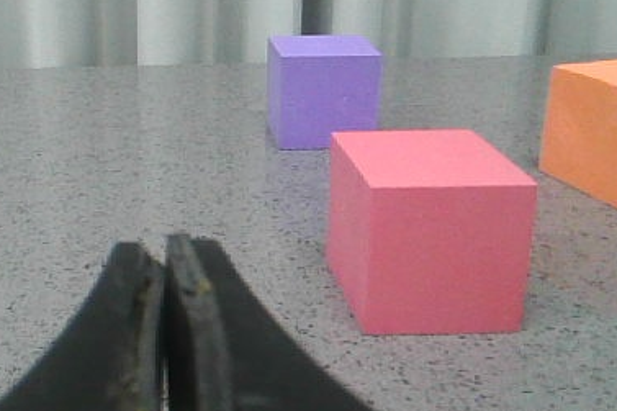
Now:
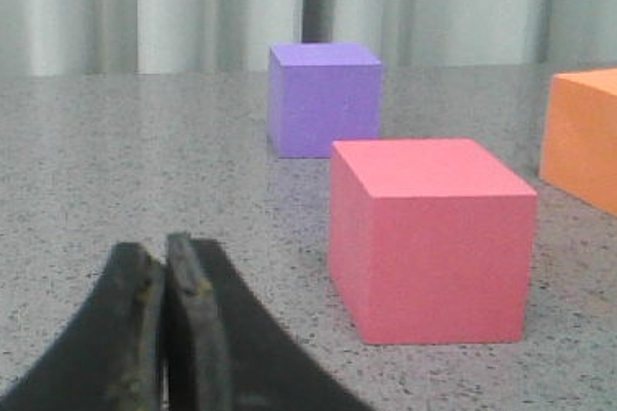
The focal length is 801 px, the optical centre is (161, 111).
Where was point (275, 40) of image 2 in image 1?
[275, 31]
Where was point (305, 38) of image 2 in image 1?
[304, 30]
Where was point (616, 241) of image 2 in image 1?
[615, 232]
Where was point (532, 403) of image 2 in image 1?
[531, 393]
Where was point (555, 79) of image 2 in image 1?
[555, 70]
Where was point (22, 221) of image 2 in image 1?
[20, 213]
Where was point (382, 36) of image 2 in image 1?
[381, 28]
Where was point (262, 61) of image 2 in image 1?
[261, 53]
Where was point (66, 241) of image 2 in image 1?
[64, 232]
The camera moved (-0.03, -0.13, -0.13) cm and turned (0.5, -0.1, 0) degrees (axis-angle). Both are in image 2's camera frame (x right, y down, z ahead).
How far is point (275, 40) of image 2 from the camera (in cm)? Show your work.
Match in image 1: (275, 31)
Lens distortion: small
Without the rotation = (275, 31) rotated by (-0.5, 0.1, 0) degrees = (276, 38)
Shift in y = 38 − 40 = -2 px, too small to triangulate
Depth by eye ≈ 71.9 cm
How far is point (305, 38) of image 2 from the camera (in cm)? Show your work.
Match in image 1: (304, 30)
Lens distortion: small
Without the rotation = (304, 30) rotated by (-0.5, 0.1, 0) degrees = (305, 37)
Shift in y = 37 − 38 = -1 px, too small to triangulate
Depth by eye ≈ 74.9 cm
